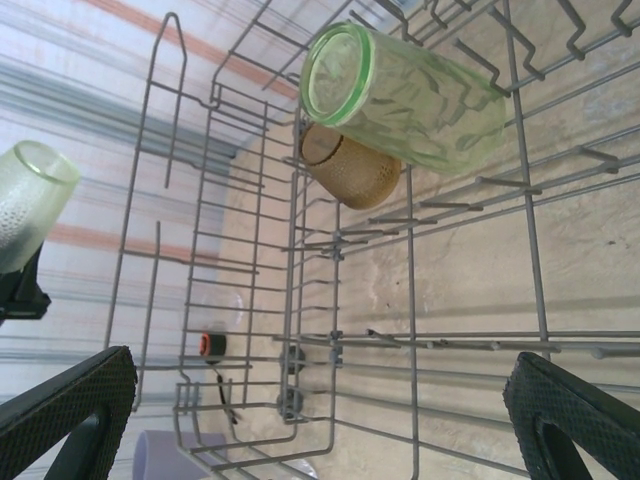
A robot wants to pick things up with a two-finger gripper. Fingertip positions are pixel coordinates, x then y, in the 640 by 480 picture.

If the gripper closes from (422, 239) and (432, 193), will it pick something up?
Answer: Yes

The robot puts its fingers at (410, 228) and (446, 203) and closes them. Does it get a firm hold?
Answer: No

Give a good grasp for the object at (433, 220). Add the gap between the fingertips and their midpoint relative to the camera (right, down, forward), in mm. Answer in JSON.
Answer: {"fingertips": [[432, 199], [436, 238]], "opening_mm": 38, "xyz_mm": [105, -17, 352]}

